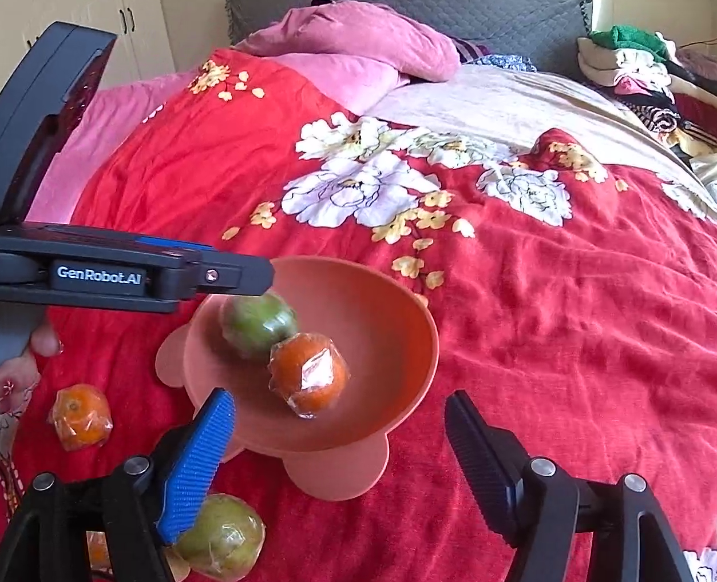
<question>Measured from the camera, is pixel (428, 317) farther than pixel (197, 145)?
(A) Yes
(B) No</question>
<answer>(B)</answer>
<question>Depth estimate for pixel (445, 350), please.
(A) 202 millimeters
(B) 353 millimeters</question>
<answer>(A)</answer>
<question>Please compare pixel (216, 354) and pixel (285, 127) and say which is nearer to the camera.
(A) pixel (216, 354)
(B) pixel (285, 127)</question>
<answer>(A)</answer>
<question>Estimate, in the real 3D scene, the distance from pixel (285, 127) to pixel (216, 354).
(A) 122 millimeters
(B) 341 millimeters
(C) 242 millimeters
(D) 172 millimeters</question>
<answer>(B)</answer>
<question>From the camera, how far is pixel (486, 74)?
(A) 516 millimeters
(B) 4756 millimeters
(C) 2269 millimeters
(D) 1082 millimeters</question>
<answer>(D)</answer>
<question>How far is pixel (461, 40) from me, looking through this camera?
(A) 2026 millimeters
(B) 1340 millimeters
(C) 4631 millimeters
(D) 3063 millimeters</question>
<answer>(B)</answer>
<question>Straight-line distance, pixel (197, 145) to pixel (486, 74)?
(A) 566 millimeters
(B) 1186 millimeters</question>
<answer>(B)</answer>
